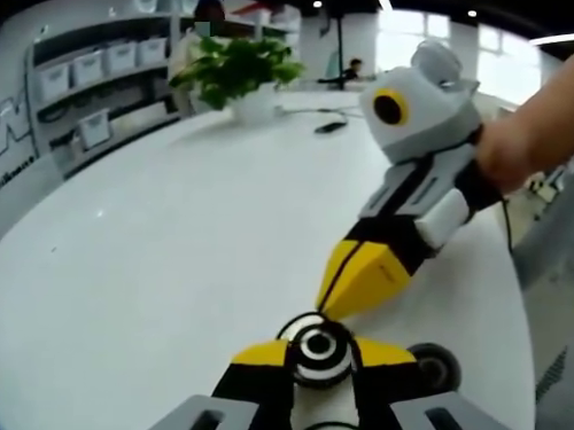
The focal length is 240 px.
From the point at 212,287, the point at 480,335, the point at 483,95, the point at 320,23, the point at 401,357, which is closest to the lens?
the point at 401,357

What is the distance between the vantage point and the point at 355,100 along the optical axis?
3.484ft

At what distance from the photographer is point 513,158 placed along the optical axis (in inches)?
4.81

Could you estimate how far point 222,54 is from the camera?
1.980 ft

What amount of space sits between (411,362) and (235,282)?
5.97 inches

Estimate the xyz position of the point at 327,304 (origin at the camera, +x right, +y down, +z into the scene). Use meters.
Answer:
(0.021, 0.048, 0.123)

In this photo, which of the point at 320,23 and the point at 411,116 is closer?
the point at 411,116

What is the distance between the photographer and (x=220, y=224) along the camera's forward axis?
268 millimetres

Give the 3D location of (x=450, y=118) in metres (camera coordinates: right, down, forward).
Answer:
(0.099, -0.062, 0.118)

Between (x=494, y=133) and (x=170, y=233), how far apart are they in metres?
0.333

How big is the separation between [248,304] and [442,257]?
6.78 inches

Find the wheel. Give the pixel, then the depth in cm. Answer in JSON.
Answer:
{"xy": [320, 357], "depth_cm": 11.4}

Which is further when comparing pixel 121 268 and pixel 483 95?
pixel 483 95

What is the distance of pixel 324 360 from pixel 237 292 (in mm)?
93

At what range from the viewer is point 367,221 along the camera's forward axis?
152 millimetres

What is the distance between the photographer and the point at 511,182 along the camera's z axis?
129mm

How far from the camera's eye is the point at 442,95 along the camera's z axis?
0.118 meters

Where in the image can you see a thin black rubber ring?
(312,315)

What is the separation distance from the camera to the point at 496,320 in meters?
0.120
